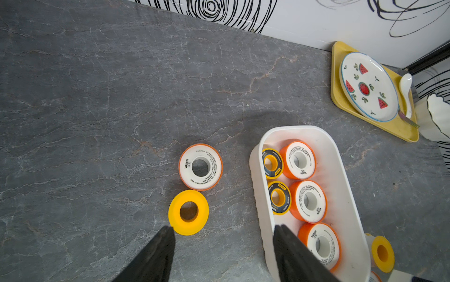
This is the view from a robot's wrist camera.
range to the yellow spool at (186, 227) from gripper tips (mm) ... 152
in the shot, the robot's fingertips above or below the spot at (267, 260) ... above
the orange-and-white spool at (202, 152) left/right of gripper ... left
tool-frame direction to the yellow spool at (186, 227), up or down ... down
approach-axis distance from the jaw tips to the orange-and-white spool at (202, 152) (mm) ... 164
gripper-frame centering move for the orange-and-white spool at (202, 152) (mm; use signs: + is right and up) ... [-35, -43]
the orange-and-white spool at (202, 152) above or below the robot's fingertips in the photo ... above
